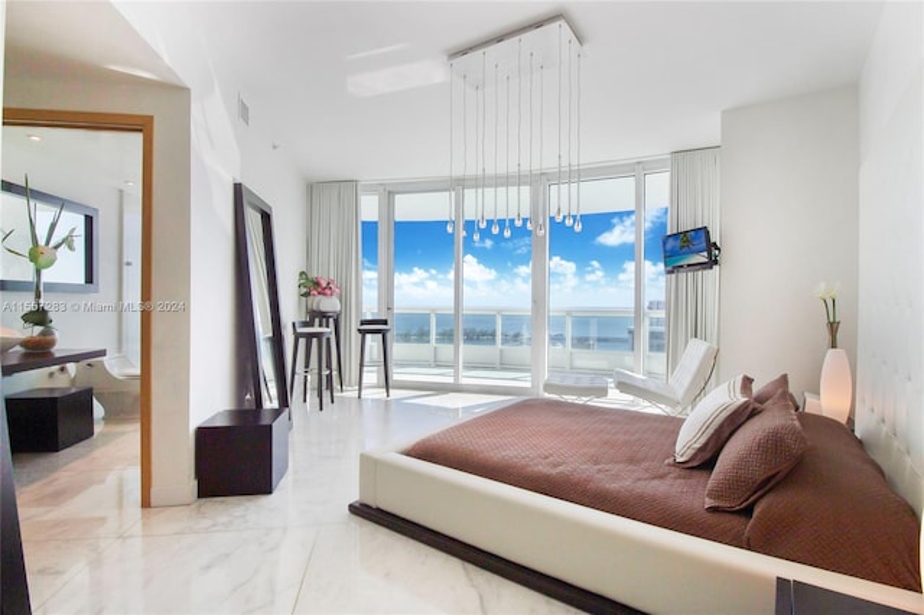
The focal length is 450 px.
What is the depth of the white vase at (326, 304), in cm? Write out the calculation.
Endpoints: (306, 303), (341, 304)
Actual size ≈ 39.2 cm
Size in pixels = √((341 - 306)² + (304 - 303)²) = 35 px
Depth = focal length · actual size / size in pixels = 450 · 39.2 / 35 = 504.0 cm
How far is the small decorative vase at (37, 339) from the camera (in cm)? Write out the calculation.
Endpoints: (22, 349), (55, 331)
Actual size ≈ 25.2 cm
Size in pixels = √((55 - 22)² + (349 - 331)²) = 38 px
Depth = focal length · actual size / size in pixels = 450 · 25.2 / 38 = 298.4 cm
